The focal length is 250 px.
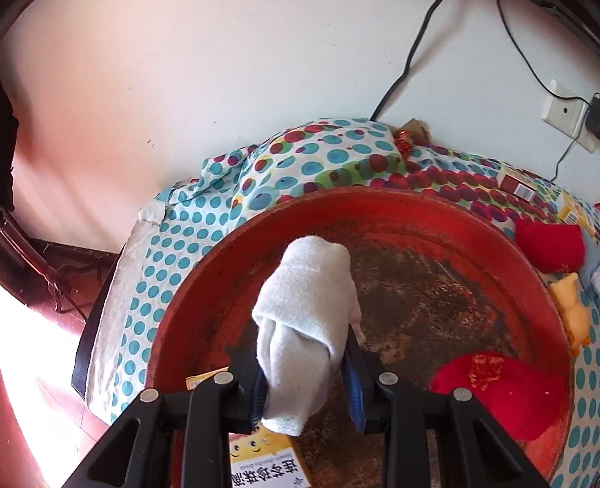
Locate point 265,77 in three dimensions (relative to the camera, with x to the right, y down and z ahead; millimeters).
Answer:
(-53, -256, 321)

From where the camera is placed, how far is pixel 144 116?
38.8 centimetres

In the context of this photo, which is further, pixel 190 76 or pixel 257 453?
pixel 190 76

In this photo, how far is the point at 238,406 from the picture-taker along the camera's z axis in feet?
0.212

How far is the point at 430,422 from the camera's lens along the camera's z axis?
0.056 metres

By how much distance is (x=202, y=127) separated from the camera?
404 mm

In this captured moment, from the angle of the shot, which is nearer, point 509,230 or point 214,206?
point 509,230

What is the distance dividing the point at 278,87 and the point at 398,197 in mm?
263

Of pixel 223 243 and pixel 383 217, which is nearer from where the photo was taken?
pixel 223 243

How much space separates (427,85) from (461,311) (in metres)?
0.310

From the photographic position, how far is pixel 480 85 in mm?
242

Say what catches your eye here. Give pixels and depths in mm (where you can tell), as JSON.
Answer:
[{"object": "orange plastic toy animal", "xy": [572, 308]}, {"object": "rolled white terry sock", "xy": [305, 316], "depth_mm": 92}]

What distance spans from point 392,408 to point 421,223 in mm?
197

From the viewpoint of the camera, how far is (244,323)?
0.181 meters

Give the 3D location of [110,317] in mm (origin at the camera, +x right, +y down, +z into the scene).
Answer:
(-346, 124, 344)

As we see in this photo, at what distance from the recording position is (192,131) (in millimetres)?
414

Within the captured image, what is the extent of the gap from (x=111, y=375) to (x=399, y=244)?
453 mm

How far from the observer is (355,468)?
109 mm
